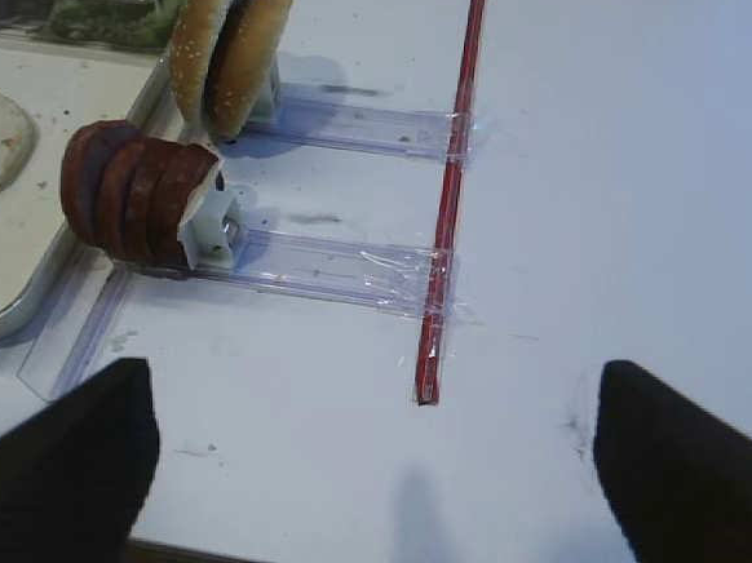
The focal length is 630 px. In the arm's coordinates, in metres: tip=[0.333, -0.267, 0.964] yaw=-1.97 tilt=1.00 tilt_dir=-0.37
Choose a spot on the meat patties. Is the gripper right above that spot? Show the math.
Meat patties: pixel (135, 195)
Where the gripper would land: (385, 558)
Error right in the image: about -0.115 m
Error up in the image: about 0.140 m
Image right, in the arm's axes = (cos(yaw), sin(yaw)) = (cos(-1.97), sin(-1.97)) = (-0.389, -0.921)
Image up, in the arm's axes = (-sin(yaw), cos(yaw)) = (0.921, -0.389)
Move = error right * image right + error up * image up = -0.115 * (-0.389, -0.921) + 0.140 * (0.921, -0.389) = (0.174, 0.051) m
New position = tip + move = (0.333, -0.267) + (0.174, 0.051) = (0.507, -0.216) m
Length of the move = sqrt(0.174^2 + 0.051^2) = 0.181 m
Lined up (within 0.02 m)? 0.181 >= 0.02, so no
